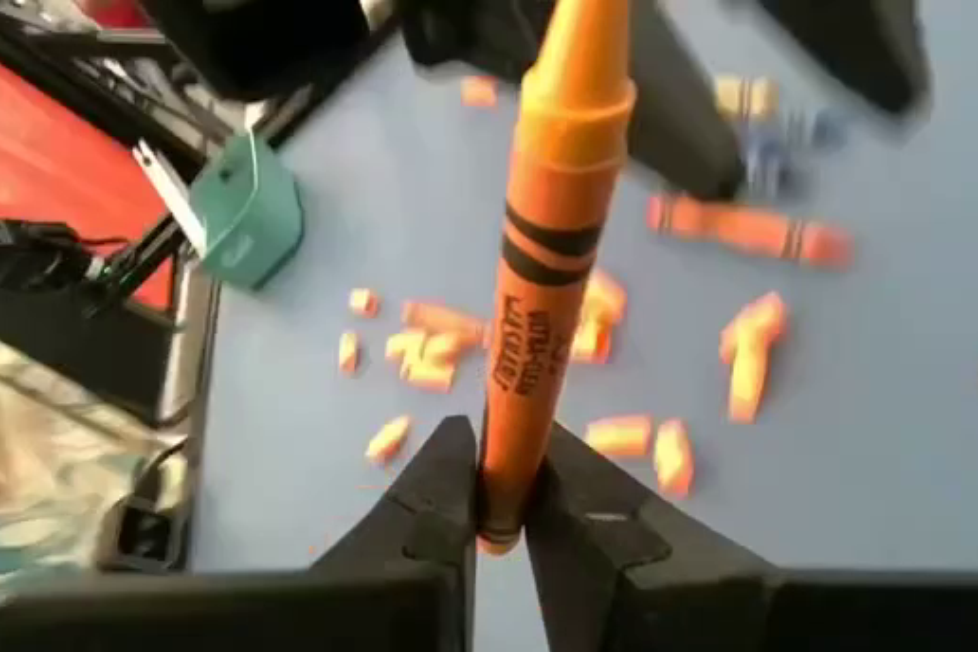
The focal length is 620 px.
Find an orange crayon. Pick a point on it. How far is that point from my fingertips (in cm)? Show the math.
Where the fingertips would meet: at (504, 444), depth ≈ 10.9 cm
Orange crayon: at (755, 230), depth ≈ 26.1 cm
Forward = object depth - fingertip depth = 26.1 - 10.9 = 15.2 cm
Right of the fingertips ≈ 12.2 cm
Down from the fingertips ≈ -6.5 cm
Straight-line distance = √(forward² + right² + down²) = √(15.2² + 12.2² + (-6.5)²) = 20.5 cm
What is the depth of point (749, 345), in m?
0.233
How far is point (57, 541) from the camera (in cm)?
182.7
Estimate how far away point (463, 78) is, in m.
0.488
